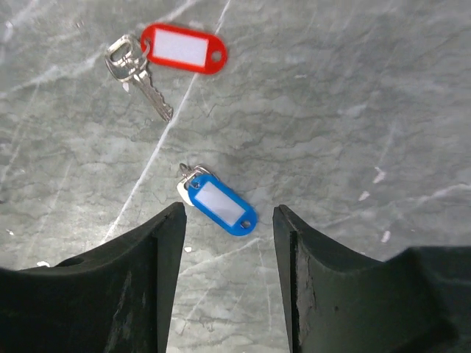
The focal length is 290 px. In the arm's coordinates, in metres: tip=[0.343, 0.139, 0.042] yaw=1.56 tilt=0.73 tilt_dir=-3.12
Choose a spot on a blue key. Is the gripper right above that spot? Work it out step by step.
Blue key: at (210, 195)
Where the gripper would land: (237, 194)
Gap right in the image ~ -0.016 m
Gap up in the image ~ -0.001 m
Image right, in the arm's axes = (cos(yaw), sin(yaw)) = (cos(1.56), sin(1.56)) = (0.011, 1.000)
Image up, in the arm's axes = (-sin(yaw), cos(yaw)) = (-1.000, 0.011)
Move = gap right * image right + gap up * image up = -0.016 * (0.011, 1.000) + (-0.001) * (-1.000, 0.011) = (0.001, -0.016) m
Target = tip + move = (0.343, 0.139) + (0.001, -0.016) = (0.344, 0.123) m
Length of the move = sqrt(0.001**2 + (-0.016)**2) = 0.016 m
Lined up (within 0.02 m)? 0.016 < 0.02, so yes
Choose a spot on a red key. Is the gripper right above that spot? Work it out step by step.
Red key: at (177, 47)
Where the gripper would land: (237, 194)
Gap right in the image ~ -0.033 m
Gap up in the image ~ 0.086 m
Image right, in the arm's axes = (cos(yaw), sin(yaw)) = (cos(1.56), sin(1.56)) = (0.011, 1.000)
Image up, in the arm's axes = (-sin(yaw), cos(yaw)) = (-1.000, 0.011)
Move = gap right * image right + gap up * image up = -0.033 * (0.011, 1.000) + 0.086 * (-1.000, 0.011) = (-0.086, -0.032) m
Target = tip + move = (0.343, 0.139) + (-0.086, -0.032) = (0.257, 0.107) m
Length of the move = sqrt((-0.086)**2 + (-0.032)**2) = 0.092 m
Lined up (within 0.02 m)? 0.092 >= 0.02, so no
